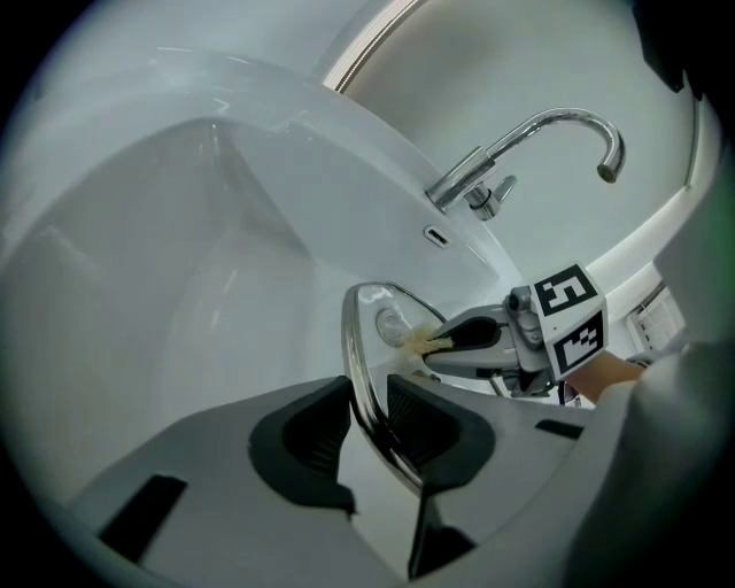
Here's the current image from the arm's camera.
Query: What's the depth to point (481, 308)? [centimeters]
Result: 19.9 cm, roughly.
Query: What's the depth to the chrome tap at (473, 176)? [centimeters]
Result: 19.4 cm, roughly.
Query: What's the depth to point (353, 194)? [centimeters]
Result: 17.8 cm, roughly.
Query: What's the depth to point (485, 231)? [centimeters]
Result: 34.4 cm, roughly.
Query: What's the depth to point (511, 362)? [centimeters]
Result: 13.4 cm, roughly.
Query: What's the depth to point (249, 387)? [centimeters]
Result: 11.9 cm, roughly.
